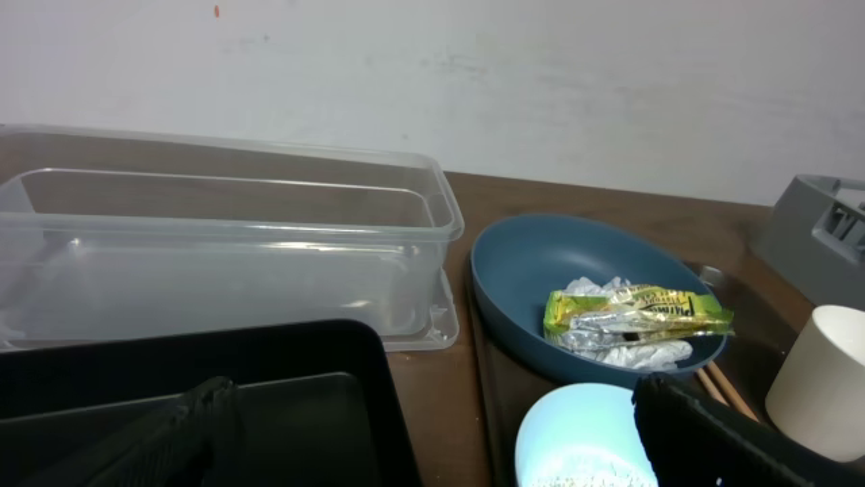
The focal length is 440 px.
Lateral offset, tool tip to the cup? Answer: right: 242 mm
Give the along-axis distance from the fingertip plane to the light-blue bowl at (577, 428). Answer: 111 mm
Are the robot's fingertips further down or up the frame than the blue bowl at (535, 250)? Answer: down
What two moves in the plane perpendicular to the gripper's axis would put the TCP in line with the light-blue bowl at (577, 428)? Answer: right: 83 mm, down: 136 mm
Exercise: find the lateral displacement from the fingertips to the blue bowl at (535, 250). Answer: right: 97 mm
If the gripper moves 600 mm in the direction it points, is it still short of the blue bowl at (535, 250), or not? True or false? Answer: false
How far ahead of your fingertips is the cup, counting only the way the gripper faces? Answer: 135 mm
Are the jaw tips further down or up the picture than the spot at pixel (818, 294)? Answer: down
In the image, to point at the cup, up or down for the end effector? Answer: down
